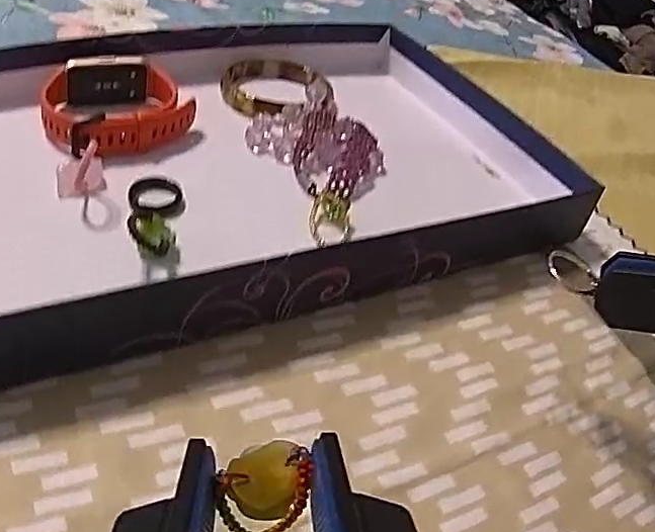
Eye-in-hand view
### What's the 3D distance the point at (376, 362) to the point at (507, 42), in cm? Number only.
73.7

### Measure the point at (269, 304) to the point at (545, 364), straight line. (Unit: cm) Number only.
10.8

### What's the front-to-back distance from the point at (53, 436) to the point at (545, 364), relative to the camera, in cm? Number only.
6.6

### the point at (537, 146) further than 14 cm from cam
yep

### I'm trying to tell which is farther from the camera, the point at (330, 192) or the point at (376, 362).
point at (330, 192)

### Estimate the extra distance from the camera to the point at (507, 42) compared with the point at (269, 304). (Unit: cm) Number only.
61.0

